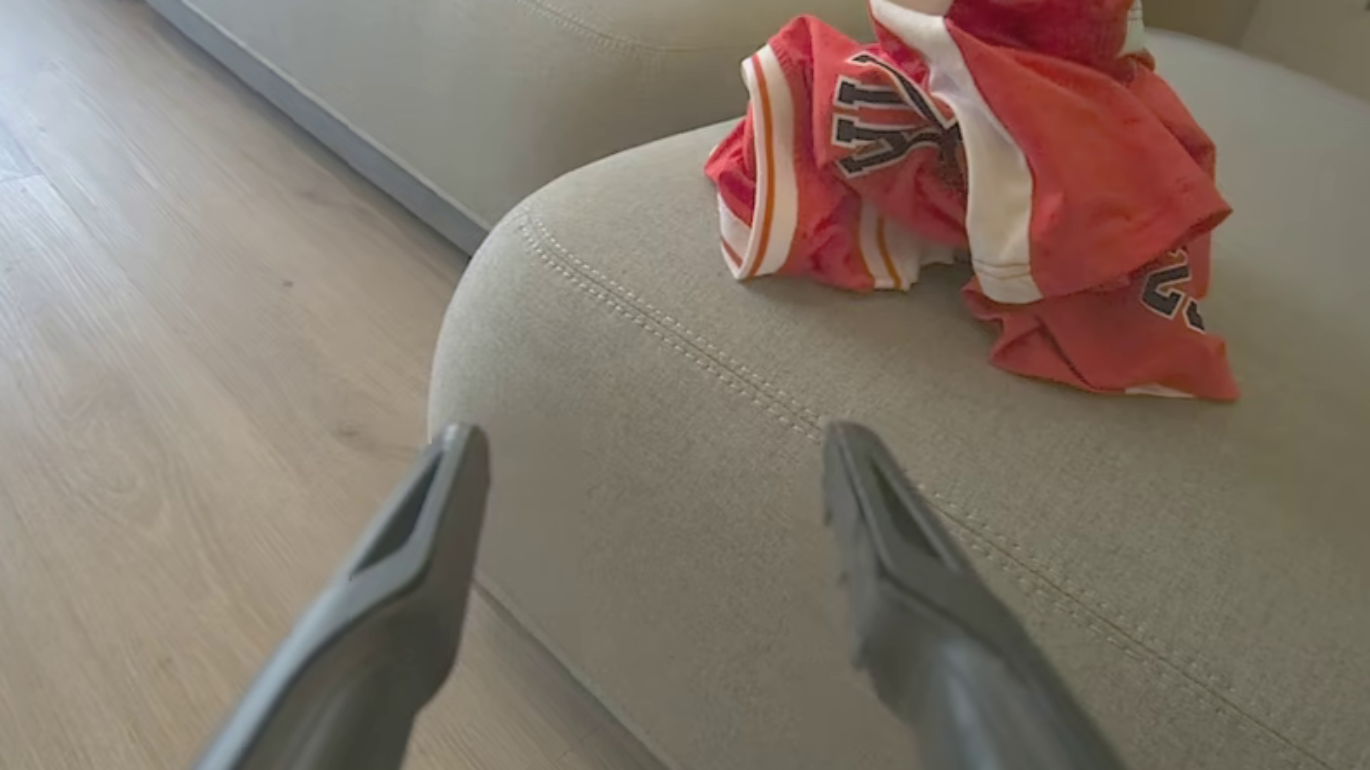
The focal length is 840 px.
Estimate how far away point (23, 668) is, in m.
0.521
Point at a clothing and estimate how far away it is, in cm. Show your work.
Position in the image: (985, 137)
Endpoints: (745, 89), (1213, 175)
Apparent size = √((1213 − 745)² + (175 − 89)²) = 476 px
Real size ≈ 19.0 cm
Depth = focal length × real size / apparent size = 840 × 19.0 / 476 = 33.5 cm
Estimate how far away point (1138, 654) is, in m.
0.290
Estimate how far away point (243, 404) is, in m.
0.735
